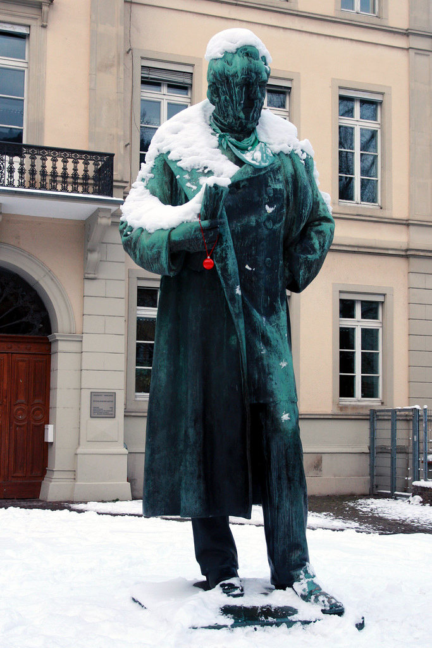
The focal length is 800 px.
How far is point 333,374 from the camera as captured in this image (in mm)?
14523

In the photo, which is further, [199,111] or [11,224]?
[11,224]

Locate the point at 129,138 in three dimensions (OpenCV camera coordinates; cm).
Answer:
(-146, -314, 1357)

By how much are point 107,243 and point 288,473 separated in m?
10.2

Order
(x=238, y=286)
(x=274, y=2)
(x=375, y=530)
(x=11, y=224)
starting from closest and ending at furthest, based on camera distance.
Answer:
(x=238, y=286) < (x=375, y=530) < (x=11, y=224) < (x=274, y=2)

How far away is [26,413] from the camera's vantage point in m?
13.0

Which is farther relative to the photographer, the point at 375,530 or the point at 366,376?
the point at 366,376

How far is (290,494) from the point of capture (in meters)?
3.14

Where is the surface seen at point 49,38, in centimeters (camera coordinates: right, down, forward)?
(-270, -461, 1293)

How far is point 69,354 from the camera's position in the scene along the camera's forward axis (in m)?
12.7

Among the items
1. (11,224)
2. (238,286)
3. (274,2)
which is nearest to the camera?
(238,286)

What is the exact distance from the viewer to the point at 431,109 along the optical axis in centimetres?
1566

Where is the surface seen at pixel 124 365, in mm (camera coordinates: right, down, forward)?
(-1493, 679, 13086)

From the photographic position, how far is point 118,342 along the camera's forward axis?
42.2ft

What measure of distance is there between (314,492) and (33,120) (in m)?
7.90

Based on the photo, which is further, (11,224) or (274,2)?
(274,2)

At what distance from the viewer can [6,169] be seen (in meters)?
12.2

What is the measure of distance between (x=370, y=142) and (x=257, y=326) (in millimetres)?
13169

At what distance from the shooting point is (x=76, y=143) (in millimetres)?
12945

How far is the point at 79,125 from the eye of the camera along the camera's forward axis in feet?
42.6

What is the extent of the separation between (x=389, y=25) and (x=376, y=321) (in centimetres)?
580

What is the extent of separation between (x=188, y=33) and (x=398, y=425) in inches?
310

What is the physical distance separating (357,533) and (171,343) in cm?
425
